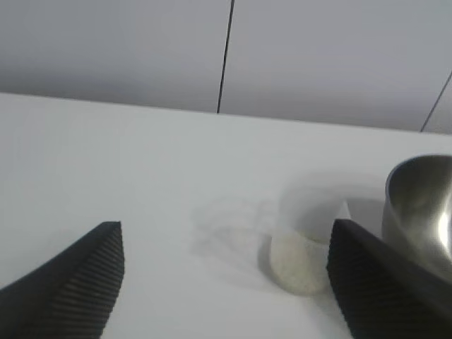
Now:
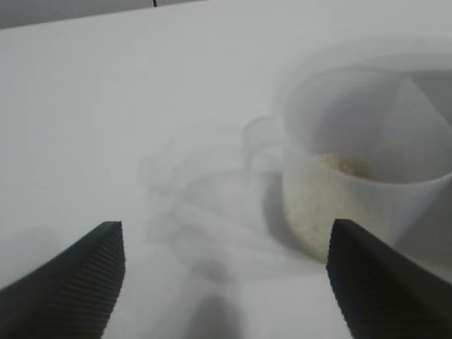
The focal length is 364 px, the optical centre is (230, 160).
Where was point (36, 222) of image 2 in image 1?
[127, 227]
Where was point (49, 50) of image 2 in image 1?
[146, 127]
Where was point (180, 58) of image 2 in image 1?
[226, 153]
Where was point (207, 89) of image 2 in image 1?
[240, 176]
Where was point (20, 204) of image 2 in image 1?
[119, 215]
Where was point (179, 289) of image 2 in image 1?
[201, 283]
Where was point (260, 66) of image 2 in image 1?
[275, 169]
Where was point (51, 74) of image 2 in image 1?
[145, 143]
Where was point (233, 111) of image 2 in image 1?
[252, 193]
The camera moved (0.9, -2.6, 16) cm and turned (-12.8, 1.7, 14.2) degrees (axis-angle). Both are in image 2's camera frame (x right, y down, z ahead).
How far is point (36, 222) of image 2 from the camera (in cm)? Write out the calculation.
Same point in image 1: (127, 227)
Lens distortion: small
Without the rotation = (127, 227) rotated by (12.8, -1.7, -14.2) degrees = (127, 170)
Shift in x = 127 - 36 = 91 px
Pixels from centre = 127 - 230 = -103 px
Depth = (focal length * move right - pixels from centre * move ahead) / shift = (364 * 0.9 - (-103) * 16) / 91 = (327.6 - (-1648)) / 91 = 1975.6 / 91 = 21.7 cm
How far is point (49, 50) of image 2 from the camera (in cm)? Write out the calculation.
Same point in image 1: (146, 127)
Lens distortion: small
Without the rotation = (146, 127) rotated by (12.8, -1.7, -14.2) degrees = (115, 67)
Shift in x = 115 - 49 = 66 px
Pixels from centre = 115 - 230 = -115 px
Depth = (focal length * move right - pixels from centre * move ahead) / shift = (364 * 0.9 - (-115) * 16) / 66 = (327.6 - (-1840)) / 66 = 2167.6 / 66 = 32.8 cm
